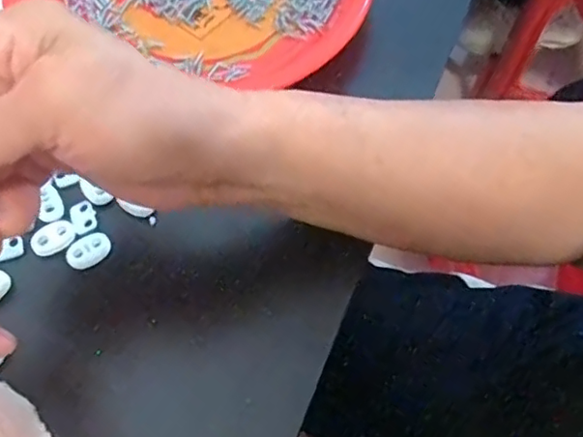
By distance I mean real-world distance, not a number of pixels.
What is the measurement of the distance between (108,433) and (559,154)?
0.250 m

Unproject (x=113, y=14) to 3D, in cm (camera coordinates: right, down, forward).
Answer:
(-11.6, -13.3, 39.1)

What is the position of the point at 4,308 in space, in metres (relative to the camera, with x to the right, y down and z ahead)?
(-0.141, 0.044, 0.293)

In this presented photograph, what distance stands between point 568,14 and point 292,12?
3.012 ft

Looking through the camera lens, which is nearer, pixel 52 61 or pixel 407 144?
pixel 52 61

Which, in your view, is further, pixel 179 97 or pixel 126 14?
pixel 126 14

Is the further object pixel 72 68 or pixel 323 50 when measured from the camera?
pixel 323 50

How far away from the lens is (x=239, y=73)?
364 mm

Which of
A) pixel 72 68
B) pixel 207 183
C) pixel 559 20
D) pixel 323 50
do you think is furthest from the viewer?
pixel 559 20

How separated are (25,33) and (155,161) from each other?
62 millimetres

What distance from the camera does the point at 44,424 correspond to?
0.864 ft

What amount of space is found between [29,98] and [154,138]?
0.044 m

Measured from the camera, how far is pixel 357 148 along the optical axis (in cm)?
25.2

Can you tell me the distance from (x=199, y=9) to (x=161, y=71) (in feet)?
0.633

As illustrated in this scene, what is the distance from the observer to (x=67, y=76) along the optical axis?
7.91 inches

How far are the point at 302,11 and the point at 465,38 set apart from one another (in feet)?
3.164

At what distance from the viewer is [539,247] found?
29.8 cm

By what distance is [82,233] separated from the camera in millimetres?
312

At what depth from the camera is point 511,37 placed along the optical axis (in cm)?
120.4

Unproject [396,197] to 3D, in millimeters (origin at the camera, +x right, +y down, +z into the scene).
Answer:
(47, -9, 267)

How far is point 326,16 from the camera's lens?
0.383 metres

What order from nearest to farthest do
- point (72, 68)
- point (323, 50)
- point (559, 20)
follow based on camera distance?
point (72, 68)
point (323, 50)
point (559, 20)

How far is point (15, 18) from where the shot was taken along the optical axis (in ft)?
0.691
